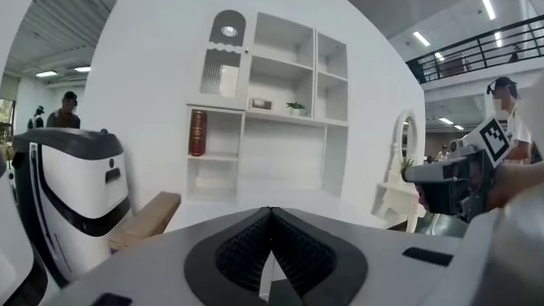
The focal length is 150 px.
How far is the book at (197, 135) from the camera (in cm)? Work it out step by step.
Real span ≈ 22.9 cm
Edges: (196, 156), (200, 109)
Span in the image = √((200 − 196)² + (156 − 109)²) = 47 px
Depth = focal length × real span / span in the image = 150 × 22.9 / 47 = 73.1 cm
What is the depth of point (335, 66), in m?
1.088
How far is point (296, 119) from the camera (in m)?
0.871
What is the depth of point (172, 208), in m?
0.725
